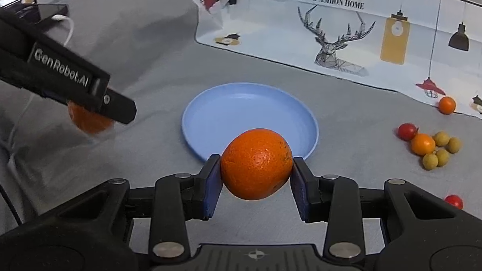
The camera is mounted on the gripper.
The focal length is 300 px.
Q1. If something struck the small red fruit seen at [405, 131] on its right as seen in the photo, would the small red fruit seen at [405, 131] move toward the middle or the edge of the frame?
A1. the middle

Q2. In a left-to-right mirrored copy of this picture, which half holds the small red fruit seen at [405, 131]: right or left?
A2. left

